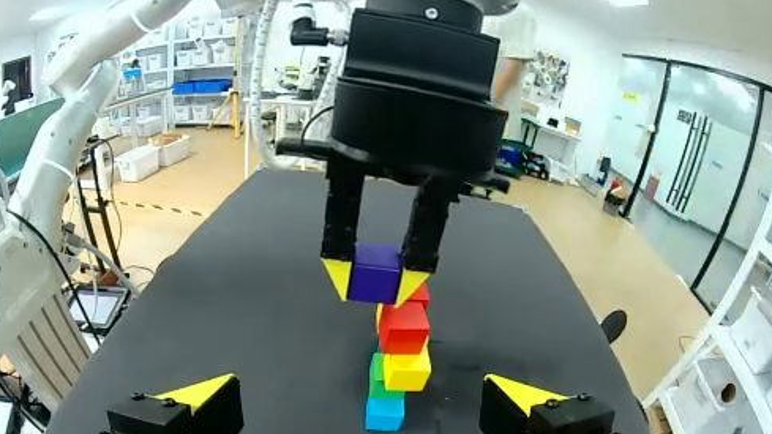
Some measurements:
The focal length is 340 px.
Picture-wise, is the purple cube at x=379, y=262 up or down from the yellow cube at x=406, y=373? Up
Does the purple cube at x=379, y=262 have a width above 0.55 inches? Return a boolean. True
